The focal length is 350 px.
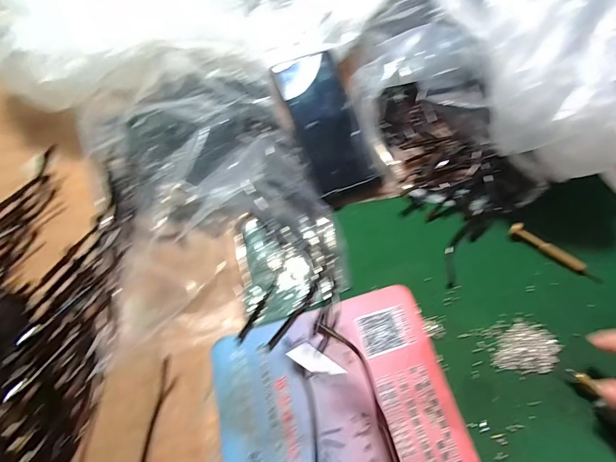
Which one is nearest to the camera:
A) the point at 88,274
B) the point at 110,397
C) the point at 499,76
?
the point at 499,76

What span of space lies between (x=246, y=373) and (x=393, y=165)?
27.4 centimetres

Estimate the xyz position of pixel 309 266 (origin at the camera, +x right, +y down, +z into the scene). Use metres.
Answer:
(0.003, 0.037, 0.365)

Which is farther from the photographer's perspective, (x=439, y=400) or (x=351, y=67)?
(x=351, y=67)

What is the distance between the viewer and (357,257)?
35.4 centimetres

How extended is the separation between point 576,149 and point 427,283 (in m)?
0.180

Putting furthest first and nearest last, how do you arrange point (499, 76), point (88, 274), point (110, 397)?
1. point (88, 274)
2. point (110, 397)
3. point (499, 76)

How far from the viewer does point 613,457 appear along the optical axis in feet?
0.817

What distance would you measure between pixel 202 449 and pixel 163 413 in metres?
0.049

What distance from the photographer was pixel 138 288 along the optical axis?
38.0cm

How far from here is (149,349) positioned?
1.147 ft

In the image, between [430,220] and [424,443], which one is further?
[430,220]

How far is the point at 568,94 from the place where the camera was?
25.5 centimetres

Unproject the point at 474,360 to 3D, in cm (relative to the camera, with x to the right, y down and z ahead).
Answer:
(15.1, 11.7, 30.0)

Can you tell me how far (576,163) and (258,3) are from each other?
1.353ft

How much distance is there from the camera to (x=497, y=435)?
0.893ft

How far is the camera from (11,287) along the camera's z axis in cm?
38.5

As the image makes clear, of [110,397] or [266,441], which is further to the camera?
[110,397]

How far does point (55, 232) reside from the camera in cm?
43.0

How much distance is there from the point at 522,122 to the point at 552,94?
32 mm

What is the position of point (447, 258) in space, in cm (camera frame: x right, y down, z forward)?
(14.5, 2.9, 34.5)

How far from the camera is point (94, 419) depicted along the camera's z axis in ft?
1.077

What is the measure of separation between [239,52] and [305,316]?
1.040ft
